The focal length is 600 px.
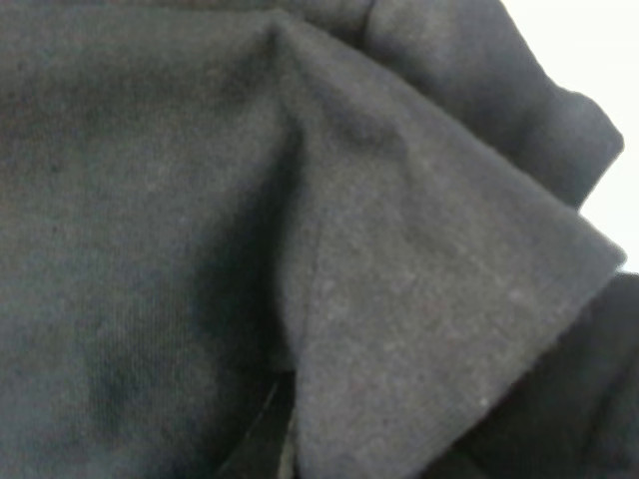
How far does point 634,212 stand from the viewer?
111 millimetres

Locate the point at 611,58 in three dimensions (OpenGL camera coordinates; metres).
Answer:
(0.052, 0.033, -0.107)

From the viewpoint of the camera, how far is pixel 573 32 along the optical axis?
106 mm

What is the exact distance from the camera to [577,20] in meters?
0.105

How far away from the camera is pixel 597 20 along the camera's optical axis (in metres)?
0.105

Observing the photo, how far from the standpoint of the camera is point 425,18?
10.5cm

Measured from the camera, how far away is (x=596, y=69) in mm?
107

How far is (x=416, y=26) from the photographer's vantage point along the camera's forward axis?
4.14 inches

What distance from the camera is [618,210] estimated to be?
111mm

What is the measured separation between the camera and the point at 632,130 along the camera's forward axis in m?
0.109
